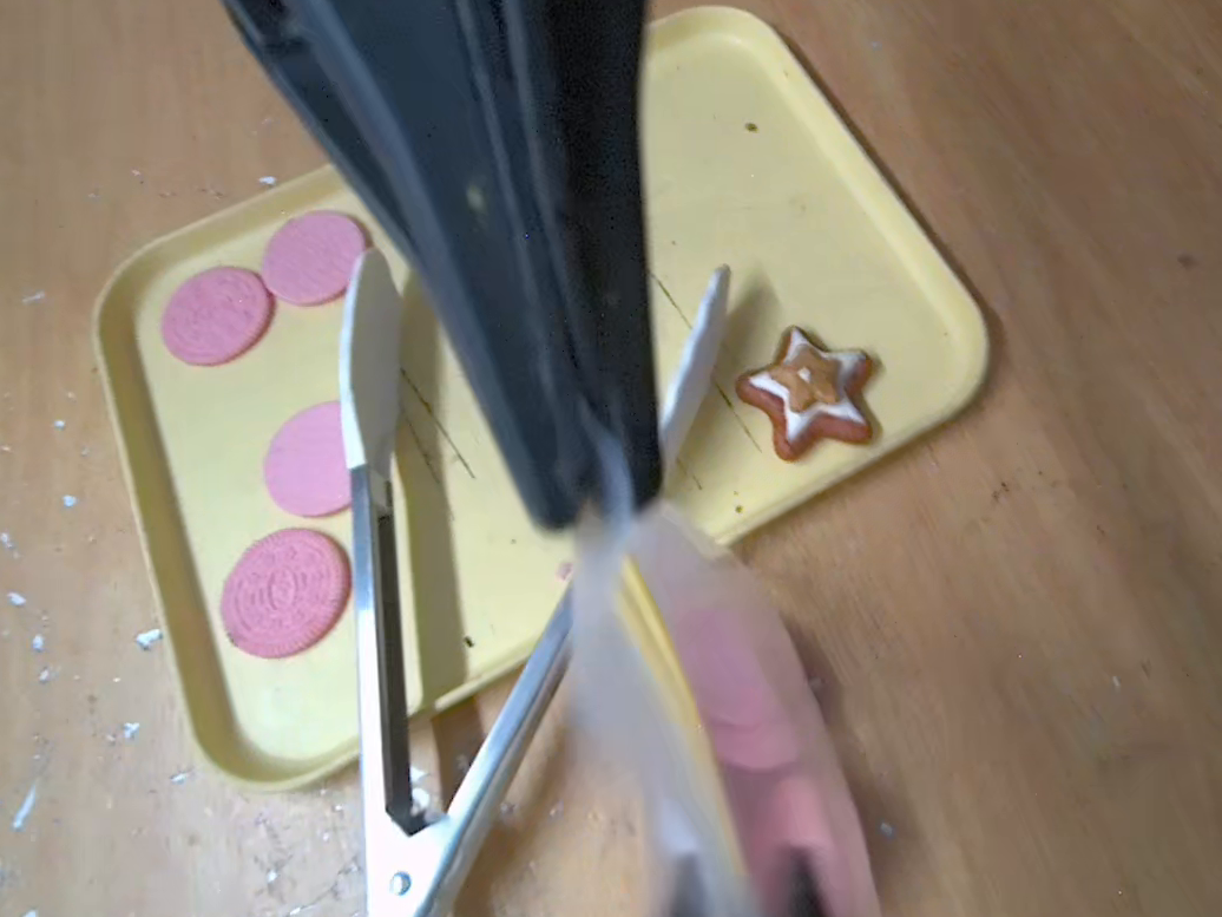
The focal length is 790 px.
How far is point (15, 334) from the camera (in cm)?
32.6
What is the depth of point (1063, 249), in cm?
33.0
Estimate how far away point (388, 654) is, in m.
0.26
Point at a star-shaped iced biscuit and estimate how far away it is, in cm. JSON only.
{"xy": [805, 387], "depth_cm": 29.2}
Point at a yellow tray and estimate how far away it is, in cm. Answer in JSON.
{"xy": [766, 196], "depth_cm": 34.2}
